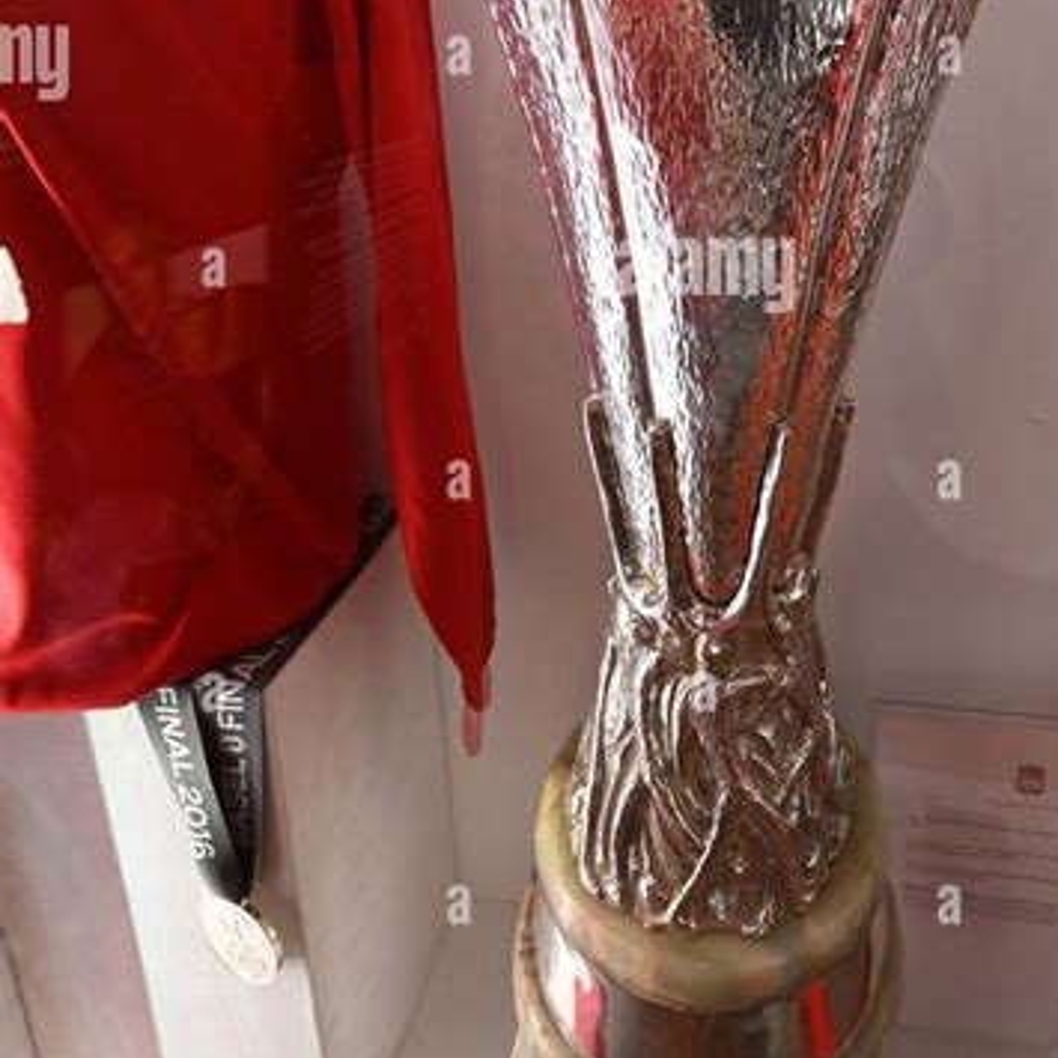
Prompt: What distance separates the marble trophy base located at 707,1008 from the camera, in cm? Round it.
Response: 70 centimeters

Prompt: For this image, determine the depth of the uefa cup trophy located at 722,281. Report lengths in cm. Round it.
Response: 65 centimeters

